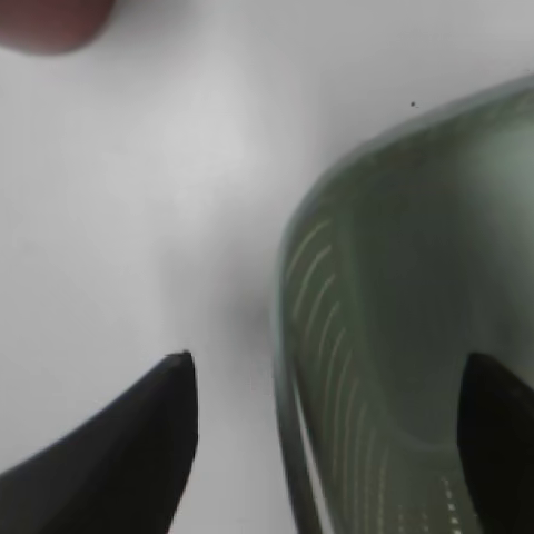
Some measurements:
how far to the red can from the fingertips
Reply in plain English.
116mm.
